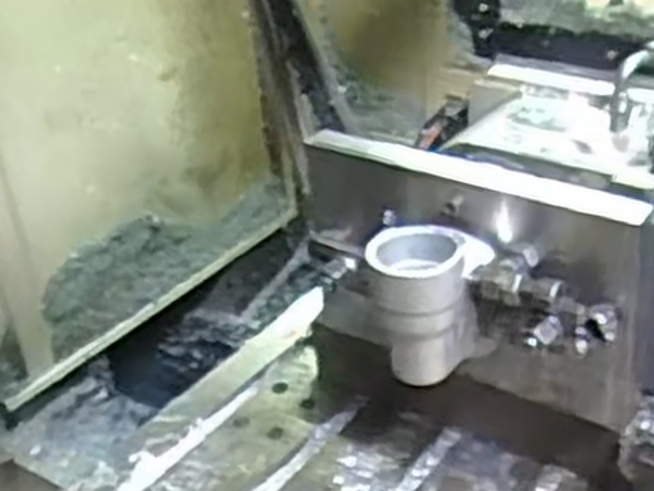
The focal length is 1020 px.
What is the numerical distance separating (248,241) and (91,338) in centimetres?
37.3

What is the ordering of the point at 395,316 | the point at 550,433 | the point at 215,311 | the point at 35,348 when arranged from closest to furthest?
the point at 395,316, the point at 550,433, the point at 35,348, the point at 215,311

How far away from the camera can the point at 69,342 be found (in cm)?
163.6

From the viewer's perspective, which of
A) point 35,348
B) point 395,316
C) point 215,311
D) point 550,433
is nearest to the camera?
point 395,316

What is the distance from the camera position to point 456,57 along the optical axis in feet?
5.773

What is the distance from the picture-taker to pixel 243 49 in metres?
1.799

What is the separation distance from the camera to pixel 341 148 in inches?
33.11

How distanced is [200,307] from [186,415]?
907 millimetres

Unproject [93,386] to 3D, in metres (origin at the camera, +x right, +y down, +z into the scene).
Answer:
(-0.368, 0.222, 1.638)

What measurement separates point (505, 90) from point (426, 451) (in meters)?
0.339

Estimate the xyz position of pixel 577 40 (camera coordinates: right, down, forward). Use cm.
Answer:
(40.5, -33.2, 161.4)

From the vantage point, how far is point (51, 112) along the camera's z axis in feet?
5.048

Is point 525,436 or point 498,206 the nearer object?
point 498,206

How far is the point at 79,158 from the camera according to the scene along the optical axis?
5.245 feet

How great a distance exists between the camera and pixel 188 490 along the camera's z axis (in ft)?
3.028

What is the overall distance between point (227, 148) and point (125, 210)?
0.264 meters

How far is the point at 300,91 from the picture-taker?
140.3 centimetres

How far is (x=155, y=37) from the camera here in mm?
1645

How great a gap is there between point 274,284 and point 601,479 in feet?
3.850

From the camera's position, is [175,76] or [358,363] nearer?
[358,363]

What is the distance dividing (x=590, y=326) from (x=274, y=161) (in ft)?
4.219

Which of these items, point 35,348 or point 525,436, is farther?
point 35,348

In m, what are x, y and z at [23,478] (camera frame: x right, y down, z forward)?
(-0.424, 0.327, 1.463)
